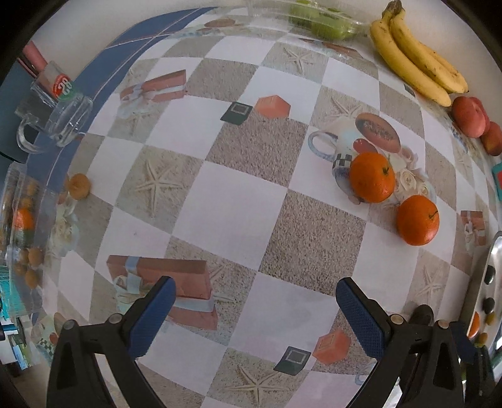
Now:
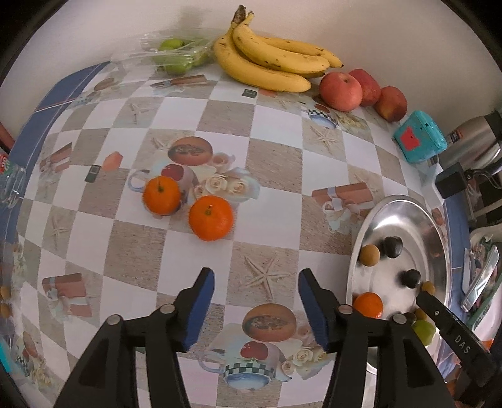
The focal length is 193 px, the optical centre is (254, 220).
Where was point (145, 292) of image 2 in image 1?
[330, 301]
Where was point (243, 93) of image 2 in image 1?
[405, 88]
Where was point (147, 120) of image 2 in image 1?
[316, 75]
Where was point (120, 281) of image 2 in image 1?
[289, 283]
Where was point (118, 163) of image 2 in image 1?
[285, 112]
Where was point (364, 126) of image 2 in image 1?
[479, 155]
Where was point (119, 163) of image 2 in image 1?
[286, 112]
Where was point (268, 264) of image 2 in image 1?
[434, 275]
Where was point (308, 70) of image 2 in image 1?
[453, 89]
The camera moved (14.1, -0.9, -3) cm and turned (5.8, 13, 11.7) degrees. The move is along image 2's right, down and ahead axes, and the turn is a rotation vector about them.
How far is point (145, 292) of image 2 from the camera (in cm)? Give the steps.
In image 1: (330, 301)
Lens distortion: too large to triangulate
Depth by eye: about 15.7 cm
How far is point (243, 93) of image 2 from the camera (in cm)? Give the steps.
In image 1: (405, 88)
Lens distortion: too large to triangulate
Depth by eye: about 24.1 cm
